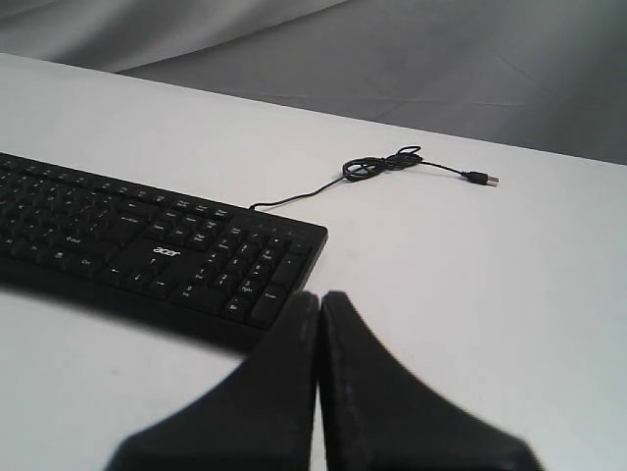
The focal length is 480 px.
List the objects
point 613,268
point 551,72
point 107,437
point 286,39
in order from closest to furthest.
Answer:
point 107,437, point 613,268, point 551,72, point 286,39

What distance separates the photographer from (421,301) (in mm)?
383

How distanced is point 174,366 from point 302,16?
0.88 metres

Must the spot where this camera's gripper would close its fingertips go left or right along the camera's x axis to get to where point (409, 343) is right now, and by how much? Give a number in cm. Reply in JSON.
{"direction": "right", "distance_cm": 6.7}

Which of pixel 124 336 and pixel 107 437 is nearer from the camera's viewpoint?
pixel 107 437

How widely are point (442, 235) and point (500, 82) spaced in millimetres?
630

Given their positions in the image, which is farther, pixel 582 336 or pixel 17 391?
pixel 582 336

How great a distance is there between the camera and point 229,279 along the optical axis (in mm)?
355

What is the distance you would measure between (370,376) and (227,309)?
268 mm

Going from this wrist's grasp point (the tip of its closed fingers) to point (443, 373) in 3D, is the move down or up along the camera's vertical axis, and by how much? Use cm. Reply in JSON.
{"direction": "down", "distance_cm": 7.2}

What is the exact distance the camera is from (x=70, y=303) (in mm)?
357

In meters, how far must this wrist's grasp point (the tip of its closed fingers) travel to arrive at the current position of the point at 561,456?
0.24

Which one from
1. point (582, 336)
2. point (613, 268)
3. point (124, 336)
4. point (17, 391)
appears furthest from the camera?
point (613, 268)

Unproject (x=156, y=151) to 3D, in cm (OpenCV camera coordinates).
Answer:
(-18.3, -7.6, 56.8)

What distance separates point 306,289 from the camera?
1.270ft

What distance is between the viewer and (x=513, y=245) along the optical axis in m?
0.45

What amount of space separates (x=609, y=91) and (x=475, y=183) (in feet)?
1.82

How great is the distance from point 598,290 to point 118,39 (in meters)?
1.12

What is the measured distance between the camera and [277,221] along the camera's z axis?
0.42 m

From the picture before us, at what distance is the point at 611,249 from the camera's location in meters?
0.46

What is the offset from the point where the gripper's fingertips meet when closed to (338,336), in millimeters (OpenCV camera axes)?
(3, -11, -29)

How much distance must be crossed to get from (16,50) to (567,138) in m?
1.31

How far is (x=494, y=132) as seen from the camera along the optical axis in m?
1.02

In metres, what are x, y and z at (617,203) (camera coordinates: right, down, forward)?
(0.329, -0.014, 0.527)

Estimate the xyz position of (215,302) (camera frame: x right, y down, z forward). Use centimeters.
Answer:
(-6.8, 6.0, 33.6)

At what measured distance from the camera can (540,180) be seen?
22.08 inches

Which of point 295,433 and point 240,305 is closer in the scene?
point 295,433
